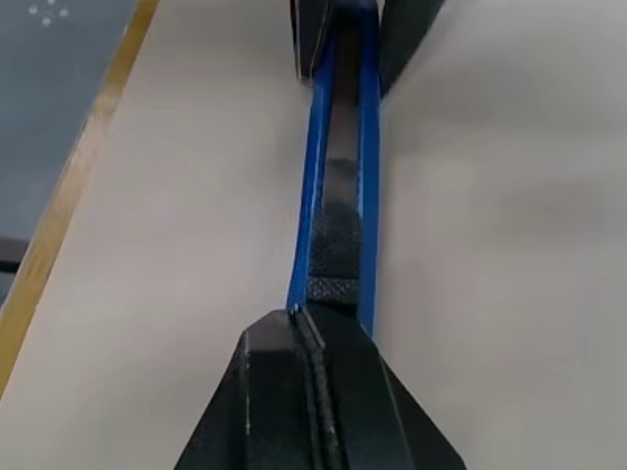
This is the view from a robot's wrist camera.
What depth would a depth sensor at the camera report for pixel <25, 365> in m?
0.102 m

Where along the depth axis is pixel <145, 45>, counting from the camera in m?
0.149 m

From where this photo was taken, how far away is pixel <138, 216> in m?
0.121 m

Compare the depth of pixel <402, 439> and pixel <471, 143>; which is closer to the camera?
pixel <402, 439>

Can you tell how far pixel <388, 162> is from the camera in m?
0.129 m

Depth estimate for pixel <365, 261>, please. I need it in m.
0.106 m

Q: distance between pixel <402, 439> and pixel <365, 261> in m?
0.045 m

